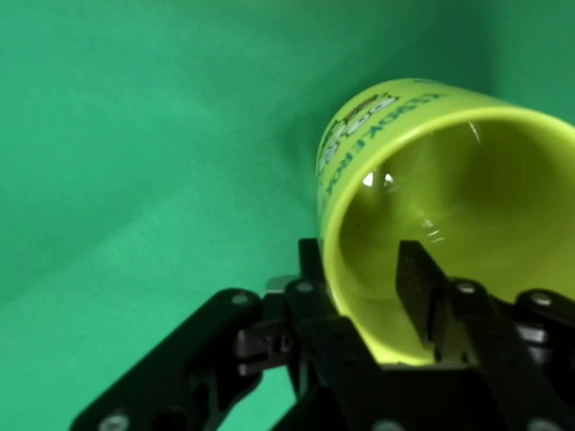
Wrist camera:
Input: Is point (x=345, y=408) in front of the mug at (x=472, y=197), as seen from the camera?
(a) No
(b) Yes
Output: b
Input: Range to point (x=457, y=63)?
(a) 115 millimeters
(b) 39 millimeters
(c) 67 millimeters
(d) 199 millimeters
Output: d
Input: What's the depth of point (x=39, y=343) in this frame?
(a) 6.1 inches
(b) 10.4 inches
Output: b
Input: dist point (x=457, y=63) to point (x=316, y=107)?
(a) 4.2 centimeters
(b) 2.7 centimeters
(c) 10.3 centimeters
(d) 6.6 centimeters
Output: d
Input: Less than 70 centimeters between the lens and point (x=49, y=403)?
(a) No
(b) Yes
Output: b
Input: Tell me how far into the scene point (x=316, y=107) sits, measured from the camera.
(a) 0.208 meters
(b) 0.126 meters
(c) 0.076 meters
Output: a
